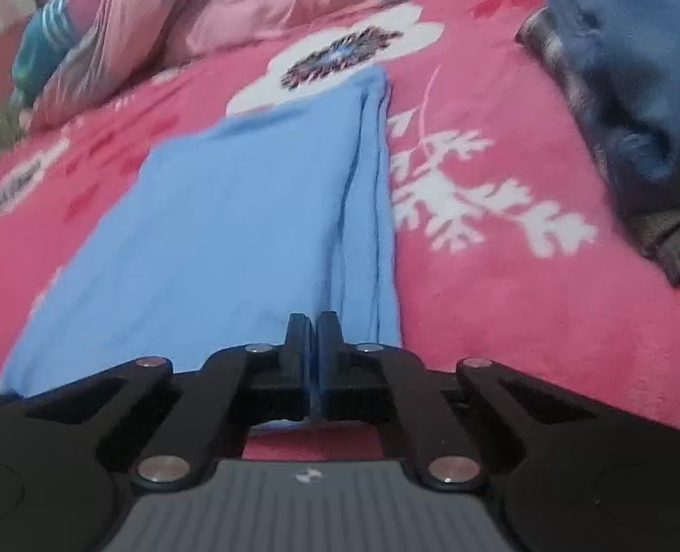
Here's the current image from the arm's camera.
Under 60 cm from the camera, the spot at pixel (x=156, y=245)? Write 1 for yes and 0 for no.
1
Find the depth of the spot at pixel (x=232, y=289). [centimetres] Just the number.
22.1
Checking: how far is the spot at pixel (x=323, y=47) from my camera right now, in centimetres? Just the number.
52.8
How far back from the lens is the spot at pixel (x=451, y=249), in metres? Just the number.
0.199
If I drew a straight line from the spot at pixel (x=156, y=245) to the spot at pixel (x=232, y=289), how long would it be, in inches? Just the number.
3.7
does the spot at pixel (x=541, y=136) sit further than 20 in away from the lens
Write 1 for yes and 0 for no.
0
